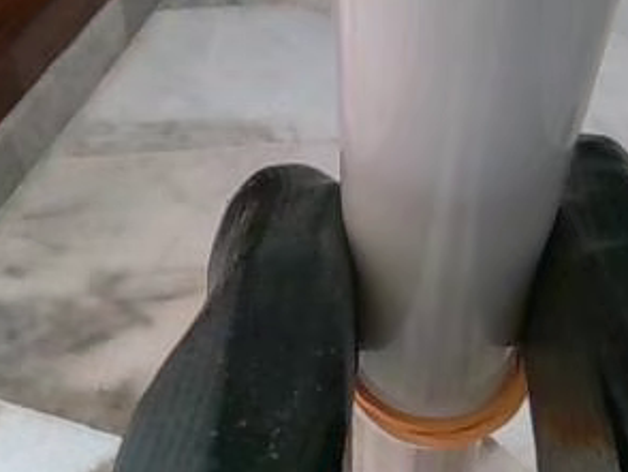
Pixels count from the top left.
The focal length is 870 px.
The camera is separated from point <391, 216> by 7.6 centimeters.
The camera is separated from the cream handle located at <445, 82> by 6.2 centimeters.
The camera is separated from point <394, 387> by 9.9 centimeters.
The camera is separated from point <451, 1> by 5.9 centimeters.
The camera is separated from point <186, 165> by 108.5 centimeters.
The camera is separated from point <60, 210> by 103.8 centimeters.
